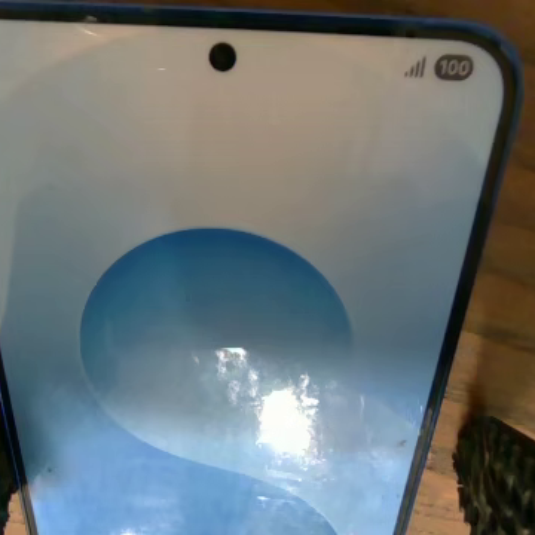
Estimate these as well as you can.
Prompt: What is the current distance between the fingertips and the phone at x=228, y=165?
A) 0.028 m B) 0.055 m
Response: B

